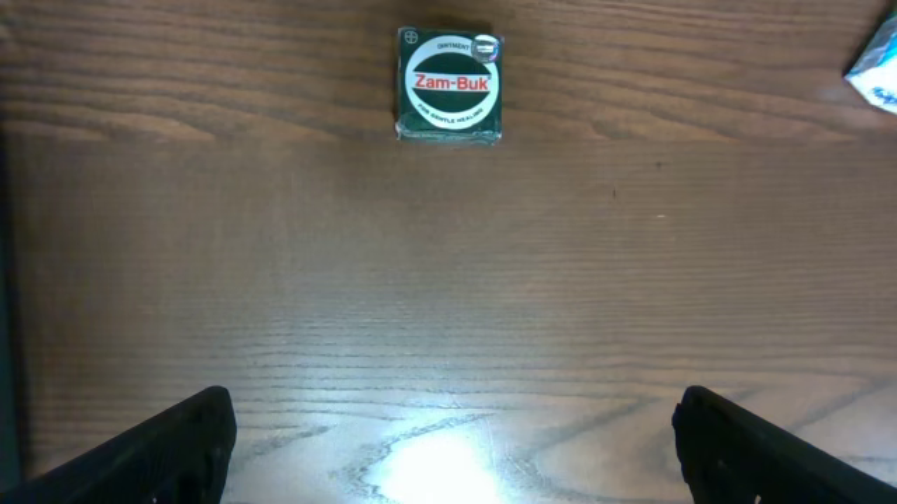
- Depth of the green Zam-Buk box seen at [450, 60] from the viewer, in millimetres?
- 270 millimetres
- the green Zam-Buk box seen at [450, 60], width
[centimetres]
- 6.1 centimetres
